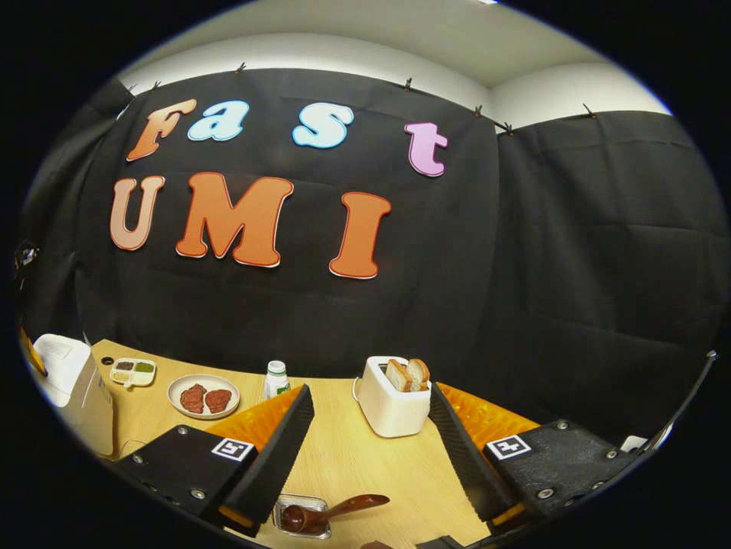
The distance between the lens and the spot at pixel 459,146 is 86.0 centimeters.
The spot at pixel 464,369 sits 92.5 centimeters from the camera.
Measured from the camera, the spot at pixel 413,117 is 79.4 centimeters away.
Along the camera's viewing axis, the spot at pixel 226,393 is 50.7 centimeters out.
